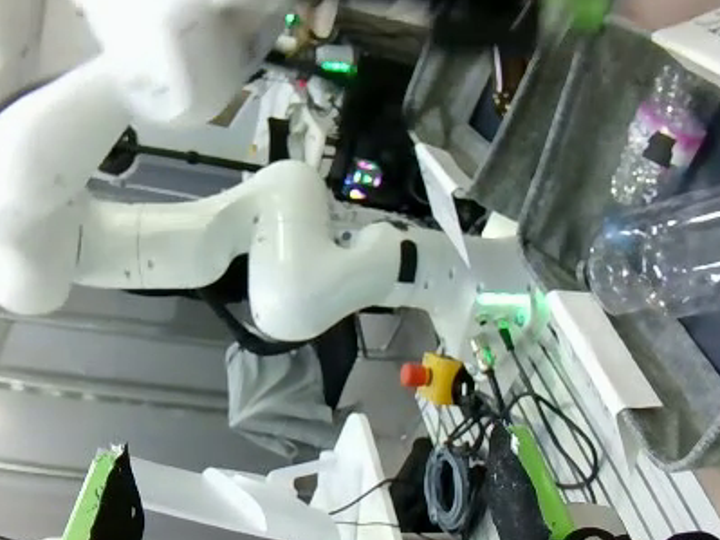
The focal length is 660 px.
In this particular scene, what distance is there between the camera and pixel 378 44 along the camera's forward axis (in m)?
1.634

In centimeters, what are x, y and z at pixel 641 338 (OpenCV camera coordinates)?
(21.1, 4.9, 45.8)

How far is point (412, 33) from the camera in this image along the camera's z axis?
1.796 m

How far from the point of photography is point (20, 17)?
3.610 meters

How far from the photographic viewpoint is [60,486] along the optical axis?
9.162 feet

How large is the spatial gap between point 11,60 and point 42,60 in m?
0.493

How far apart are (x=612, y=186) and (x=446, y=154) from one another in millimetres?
233

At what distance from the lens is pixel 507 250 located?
0.766 meters

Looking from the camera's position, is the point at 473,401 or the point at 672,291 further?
the point at 473,401

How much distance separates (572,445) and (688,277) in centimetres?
32.7

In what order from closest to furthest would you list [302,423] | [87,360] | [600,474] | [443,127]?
[600,474] < [443,127] < [302,423] < [87,360]

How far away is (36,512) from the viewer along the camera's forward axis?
266.3 centimetres

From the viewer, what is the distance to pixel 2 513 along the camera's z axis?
8.461ft

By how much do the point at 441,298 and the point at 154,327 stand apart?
3094 mm

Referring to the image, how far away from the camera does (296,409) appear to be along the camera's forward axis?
7.743 ft

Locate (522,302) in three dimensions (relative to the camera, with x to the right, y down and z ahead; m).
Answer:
(0.207, 0.040, 0.815)

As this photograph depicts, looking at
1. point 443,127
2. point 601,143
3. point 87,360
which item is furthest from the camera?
point 87,360

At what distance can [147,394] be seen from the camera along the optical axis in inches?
130.92

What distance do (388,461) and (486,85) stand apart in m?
0.698

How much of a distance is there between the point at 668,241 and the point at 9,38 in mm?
4142

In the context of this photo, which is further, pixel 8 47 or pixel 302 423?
pixel 8 47

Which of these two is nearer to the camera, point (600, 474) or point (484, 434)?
point (600, 474)

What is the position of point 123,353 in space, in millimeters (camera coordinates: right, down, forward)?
(-1305, 456, 3445)
